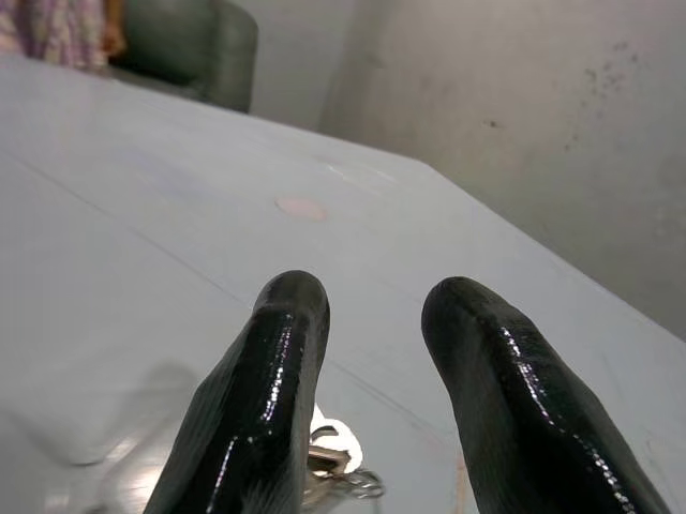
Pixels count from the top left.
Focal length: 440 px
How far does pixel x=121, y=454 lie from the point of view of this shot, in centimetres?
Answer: Approx. 14.5 centimetres
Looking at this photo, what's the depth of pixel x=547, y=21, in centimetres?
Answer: Approx. 84.3 centimetres
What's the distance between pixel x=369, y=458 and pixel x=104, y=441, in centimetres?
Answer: Approx. 9.9 centimetres
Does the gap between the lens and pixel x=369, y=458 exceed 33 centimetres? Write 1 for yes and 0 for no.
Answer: 0
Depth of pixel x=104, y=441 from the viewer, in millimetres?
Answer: Approx. 146 millimetres
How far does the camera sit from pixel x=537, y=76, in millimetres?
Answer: Approx. 851 millimetres
